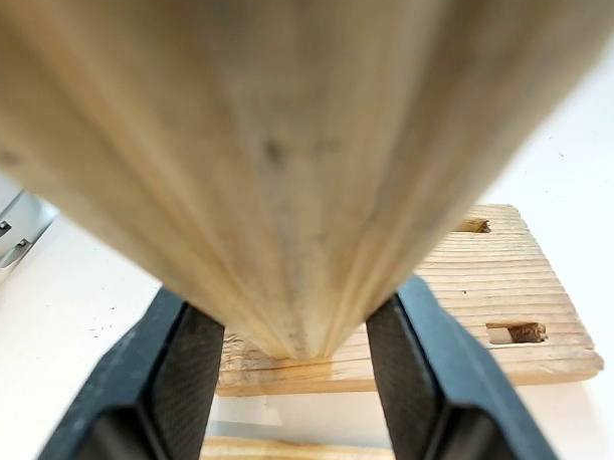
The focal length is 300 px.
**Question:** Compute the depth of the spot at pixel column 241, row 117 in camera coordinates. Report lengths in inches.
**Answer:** 1.5 inches

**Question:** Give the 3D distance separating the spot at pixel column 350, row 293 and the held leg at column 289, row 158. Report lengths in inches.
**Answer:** 1.4 inches

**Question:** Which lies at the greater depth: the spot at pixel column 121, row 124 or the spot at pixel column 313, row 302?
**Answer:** The spot at pixel column 313, row 302

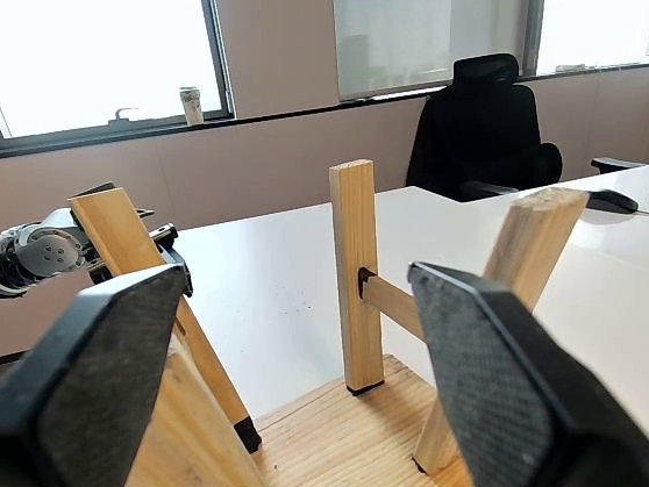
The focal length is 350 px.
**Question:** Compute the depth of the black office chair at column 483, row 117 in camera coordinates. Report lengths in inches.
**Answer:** 58.6 inches

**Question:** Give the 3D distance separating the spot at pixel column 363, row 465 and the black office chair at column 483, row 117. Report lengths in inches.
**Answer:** 60.3 inches

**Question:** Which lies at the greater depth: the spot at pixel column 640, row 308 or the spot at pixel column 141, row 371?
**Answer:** The spot at pixel column 640, row 308

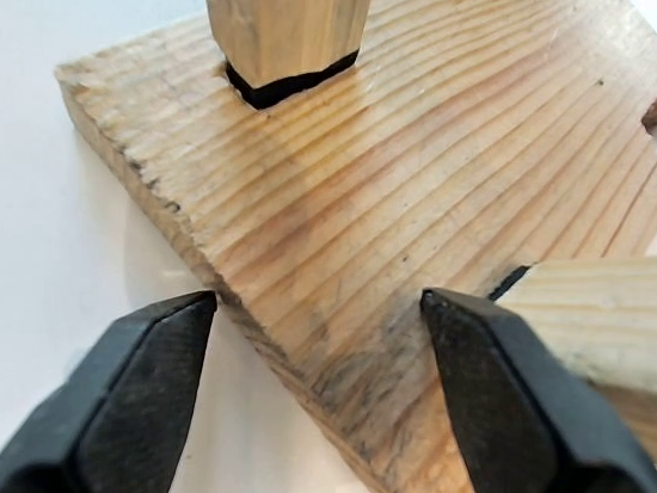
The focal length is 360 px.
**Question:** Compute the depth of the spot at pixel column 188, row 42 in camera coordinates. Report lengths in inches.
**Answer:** 4.3 inches

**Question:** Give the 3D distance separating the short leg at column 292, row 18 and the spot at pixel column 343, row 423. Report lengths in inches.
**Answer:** 3.8 inches

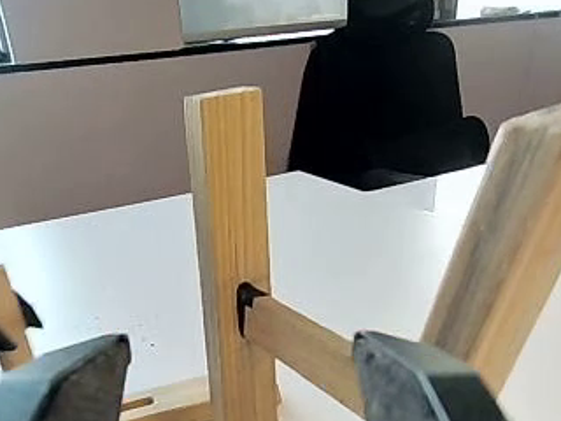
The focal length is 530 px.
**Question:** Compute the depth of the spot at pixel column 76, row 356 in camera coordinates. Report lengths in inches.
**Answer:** 3.2 inches

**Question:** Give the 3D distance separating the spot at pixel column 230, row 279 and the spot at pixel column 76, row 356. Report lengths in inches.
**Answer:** 7.0 inches

